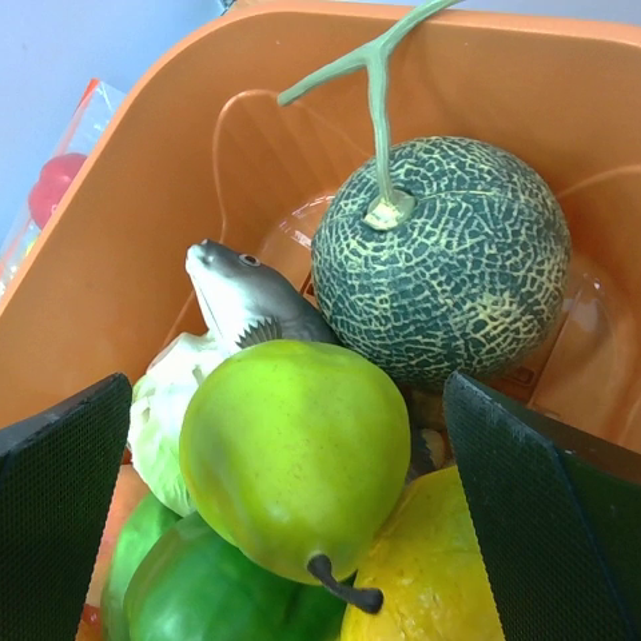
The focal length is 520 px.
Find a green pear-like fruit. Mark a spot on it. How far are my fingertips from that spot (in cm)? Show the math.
Where the fingertips would meet: pixel (288, 389), depth ≈ 14.9 cm
Green pear-like fruit: pixel (295, 434), depth ≈ 13.4 cm
Forward = object depth - fingertip depth = 13.4 - 14.9 = -1.5 cm
Right of the fingertips ≈ 0.2 cm
Down from the fingertips ≈ 1.0 cm
Distance = √(forward² + right² + down²) = √((-1.5)² + 0.2² + 1.0²) = 1.8 cm
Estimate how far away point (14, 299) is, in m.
0.25
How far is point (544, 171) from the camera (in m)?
0.24
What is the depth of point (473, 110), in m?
0.23
